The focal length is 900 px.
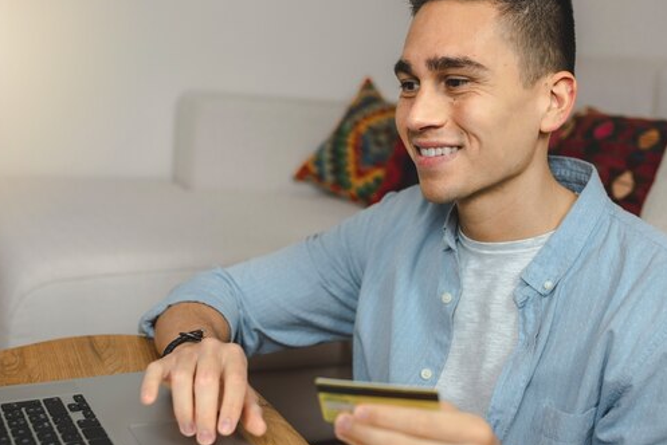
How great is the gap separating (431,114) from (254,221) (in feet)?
4.38

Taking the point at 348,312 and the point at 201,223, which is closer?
the point at 348,312

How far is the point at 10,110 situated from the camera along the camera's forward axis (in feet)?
9.40

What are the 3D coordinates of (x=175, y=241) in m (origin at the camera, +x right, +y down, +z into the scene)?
(-0.37, 0.05, 2.13)

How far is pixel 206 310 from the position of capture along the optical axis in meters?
1.25

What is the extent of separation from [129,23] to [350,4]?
78cm

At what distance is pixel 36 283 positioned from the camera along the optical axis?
75.6 inches

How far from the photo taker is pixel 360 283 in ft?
4.54

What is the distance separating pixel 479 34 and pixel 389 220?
1.10ft

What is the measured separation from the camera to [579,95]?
8.39 feet

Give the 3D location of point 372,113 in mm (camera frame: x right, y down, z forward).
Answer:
(125, -350, 2880)

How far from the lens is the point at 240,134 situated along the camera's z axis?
2.92 meters

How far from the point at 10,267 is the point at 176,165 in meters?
1.15

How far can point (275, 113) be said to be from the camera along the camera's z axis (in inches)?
117

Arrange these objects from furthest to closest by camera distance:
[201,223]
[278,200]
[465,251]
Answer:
[278,200]
[201,223]
[465,251]

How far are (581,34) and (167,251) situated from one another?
145 centimetres

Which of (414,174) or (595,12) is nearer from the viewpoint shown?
(414,174)

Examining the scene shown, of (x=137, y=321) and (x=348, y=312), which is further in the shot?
(x=137, y=321)

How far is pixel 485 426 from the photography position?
666mm

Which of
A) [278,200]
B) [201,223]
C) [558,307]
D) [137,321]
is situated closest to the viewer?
[558,307]

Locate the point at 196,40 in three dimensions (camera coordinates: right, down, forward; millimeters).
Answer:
(-457, -608, 3032)

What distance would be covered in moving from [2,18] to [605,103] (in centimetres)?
182

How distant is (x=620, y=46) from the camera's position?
8.42 ft
